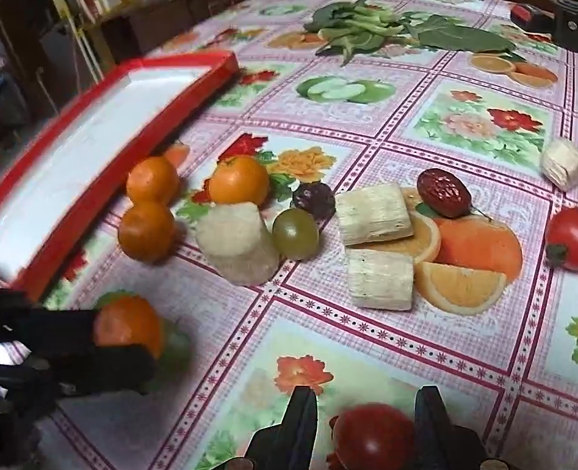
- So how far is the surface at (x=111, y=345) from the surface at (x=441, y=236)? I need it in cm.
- about 16.3 cm
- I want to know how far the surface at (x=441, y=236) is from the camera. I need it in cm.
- about 18.3 cm
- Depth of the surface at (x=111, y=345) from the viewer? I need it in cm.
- about 13.1 cm
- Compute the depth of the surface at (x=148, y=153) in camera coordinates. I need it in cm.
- about 29.1 cm
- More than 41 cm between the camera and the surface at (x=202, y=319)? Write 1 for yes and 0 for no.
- 0
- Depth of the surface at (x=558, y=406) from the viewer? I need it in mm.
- about 112 mm
